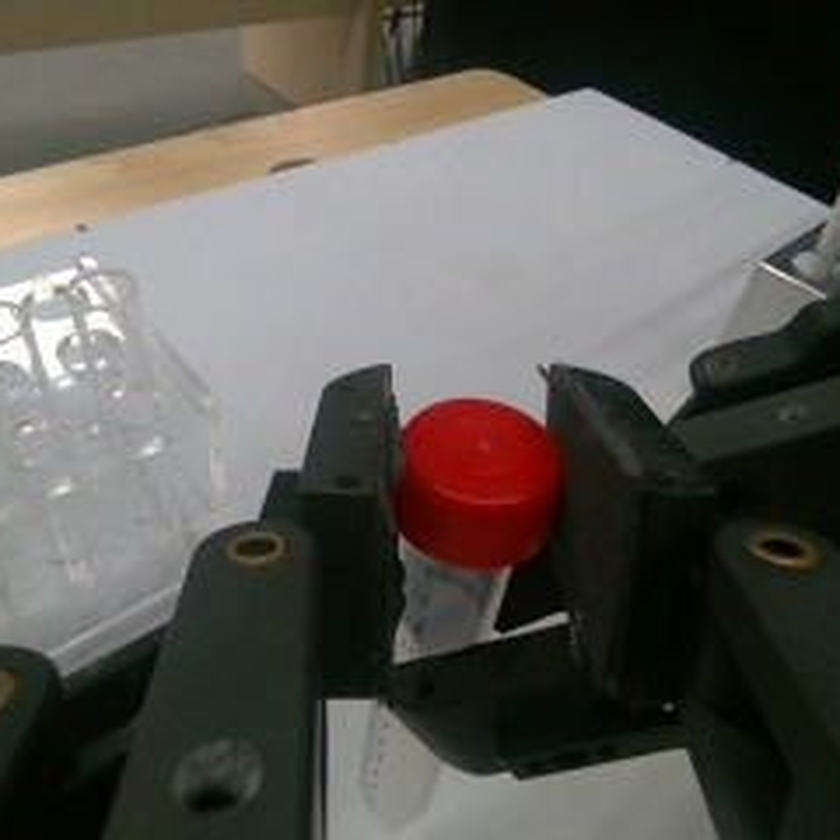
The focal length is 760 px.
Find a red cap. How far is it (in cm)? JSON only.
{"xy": [481, 463], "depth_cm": 9.3}
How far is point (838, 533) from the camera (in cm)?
11.9
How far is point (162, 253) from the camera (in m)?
0.360
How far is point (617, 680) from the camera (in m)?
0.079
